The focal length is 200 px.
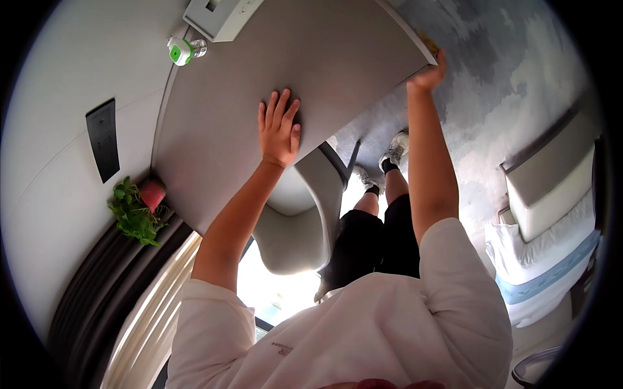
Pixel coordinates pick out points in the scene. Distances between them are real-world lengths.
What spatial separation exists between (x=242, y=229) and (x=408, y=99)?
0.41 metres

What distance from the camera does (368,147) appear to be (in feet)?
3.79

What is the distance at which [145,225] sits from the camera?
2.100 ft

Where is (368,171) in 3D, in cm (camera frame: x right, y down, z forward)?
(43.7, -9.4, 127.1)

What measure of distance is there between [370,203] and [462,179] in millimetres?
744

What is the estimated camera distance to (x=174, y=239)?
0.95 m

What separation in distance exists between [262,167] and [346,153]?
877 millimetres

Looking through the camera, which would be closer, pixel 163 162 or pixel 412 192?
pixel 412 192

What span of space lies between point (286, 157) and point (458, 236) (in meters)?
0.37

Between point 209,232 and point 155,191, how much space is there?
735 millimetres

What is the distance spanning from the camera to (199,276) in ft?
0.94

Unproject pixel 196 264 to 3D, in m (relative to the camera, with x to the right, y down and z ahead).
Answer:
(-0.184, 0.137, 0.294)

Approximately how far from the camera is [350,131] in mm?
1151

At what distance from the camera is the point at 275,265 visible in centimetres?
93.1

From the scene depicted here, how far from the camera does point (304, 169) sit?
0.65 m

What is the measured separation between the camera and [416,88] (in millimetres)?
315

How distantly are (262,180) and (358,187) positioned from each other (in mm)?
916

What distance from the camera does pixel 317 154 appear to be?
0.72m

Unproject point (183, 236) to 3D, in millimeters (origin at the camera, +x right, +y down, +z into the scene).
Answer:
(-730, 309, 1042)
